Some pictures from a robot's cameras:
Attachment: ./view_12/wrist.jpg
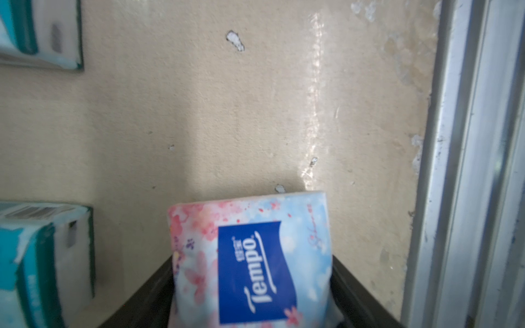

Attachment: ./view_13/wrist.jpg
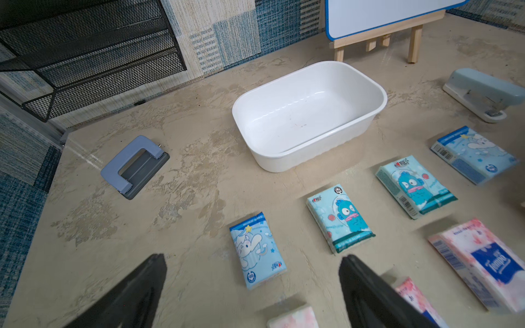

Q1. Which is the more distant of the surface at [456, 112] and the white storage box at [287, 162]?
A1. I'd go with the surface at [456, 112].

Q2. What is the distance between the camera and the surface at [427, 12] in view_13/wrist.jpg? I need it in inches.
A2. That's 13.8 in.

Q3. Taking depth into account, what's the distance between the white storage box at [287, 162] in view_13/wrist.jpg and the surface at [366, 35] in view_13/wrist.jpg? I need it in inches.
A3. Close to 11.3 in.

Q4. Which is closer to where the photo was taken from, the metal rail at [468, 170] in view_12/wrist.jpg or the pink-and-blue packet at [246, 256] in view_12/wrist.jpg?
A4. The closer one is the pink-and-blue packet.

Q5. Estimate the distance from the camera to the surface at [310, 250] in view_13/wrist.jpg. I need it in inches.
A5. The surface at [310, 250] in view_13/wrist.jpg sits about 9.6 in away.

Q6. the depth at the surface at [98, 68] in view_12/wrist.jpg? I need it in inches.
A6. Roughly 3.6 in.

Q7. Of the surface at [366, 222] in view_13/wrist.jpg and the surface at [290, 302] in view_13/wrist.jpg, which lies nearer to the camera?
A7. It looks like the surface at [290, 302] in view_13/wrist.jpg is nearer.

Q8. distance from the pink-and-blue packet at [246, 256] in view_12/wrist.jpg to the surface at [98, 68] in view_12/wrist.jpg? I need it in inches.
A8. I get 4.2 in.

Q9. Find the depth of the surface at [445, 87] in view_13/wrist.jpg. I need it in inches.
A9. 14.1 in from the camera.

